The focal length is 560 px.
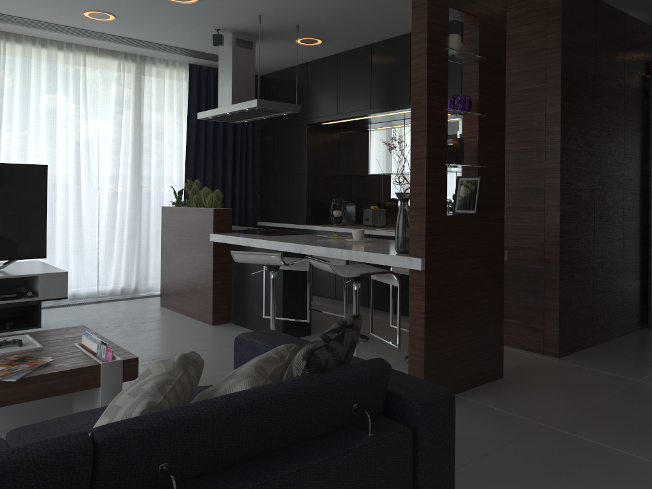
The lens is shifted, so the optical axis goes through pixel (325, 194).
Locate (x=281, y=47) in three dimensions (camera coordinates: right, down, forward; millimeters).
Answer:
(-440, -1460, 5589)

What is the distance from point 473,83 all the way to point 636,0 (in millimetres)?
1924

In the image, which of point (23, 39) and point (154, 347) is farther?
point (23, 39)

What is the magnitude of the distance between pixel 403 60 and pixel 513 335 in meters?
2.54

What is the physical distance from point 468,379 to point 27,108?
4590 millimetres

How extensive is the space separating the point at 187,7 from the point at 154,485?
3937 mm

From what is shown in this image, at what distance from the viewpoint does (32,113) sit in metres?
5.39

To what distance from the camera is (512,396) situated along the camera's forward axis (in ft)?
10.0

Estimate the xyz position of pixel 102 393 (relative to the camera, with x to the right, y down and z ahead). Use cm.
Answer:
(-96, 86, 242)

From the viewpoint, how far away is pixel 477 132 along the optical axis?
3.20 meters

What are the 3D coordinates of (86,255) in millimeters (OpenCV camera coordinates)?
(-2426, 621, 5692)

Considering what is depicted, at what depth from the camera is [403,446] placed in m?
1.53

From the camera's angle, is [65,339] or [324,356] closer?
[324,356]

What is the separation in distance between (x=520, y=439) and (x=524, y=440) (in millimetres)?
19

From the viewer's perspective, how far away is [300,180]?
6.24 meters

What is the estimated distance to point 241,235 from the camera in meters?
4.46

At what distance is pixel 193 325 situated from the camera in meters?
4.65

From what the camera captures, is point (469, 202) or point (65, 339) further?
point (469, 202)

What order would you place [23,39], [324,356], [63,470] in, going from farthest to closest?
[23,39], [324,356], [63,470]

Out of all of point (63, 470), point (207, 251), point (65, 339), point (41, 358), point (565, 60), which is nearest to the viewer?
point (63, 470)

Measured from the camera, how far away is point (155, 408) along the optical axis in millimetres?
1227

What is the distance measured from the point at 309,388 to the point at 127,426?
0.45 meters

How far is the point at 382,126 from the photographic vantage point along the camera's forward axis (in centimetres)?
594
